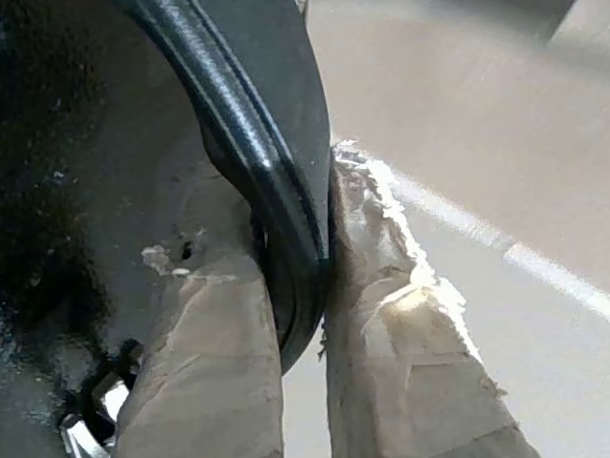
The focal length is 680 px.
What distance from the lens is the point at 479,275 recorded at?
51.3cm

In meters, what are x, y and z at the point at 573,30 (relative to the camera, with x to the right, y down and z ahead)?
(0.105, -0.079, 0.278)

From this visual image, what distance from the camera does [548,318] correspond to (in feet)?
1.67

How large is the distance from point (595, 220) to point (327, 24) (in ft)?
0.62

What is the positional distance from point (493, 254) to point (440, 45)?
23.1 centimetres

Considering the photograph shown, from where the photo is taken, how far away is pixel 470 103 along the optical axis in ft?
1.17

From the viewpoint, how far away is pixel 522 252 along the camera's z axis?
0.49 meters

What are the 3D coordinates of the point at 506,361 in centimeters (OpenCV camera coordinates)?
(14.0, 9.3, 49.7)

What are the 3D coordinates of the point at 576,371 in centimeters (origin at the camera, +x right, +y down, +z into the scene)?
(18.7, 9.9, 49.7)

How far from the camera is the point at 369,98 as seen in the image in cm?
39.8

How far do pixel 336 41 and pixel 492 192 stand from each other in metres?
0.14

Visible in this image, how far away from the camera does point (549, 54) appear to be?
0.973 ft

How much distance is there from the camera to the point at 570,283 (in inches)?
19.60

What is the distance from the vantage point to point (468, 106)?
0.36 meters

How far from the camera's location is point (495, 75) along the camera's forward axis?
327 mm
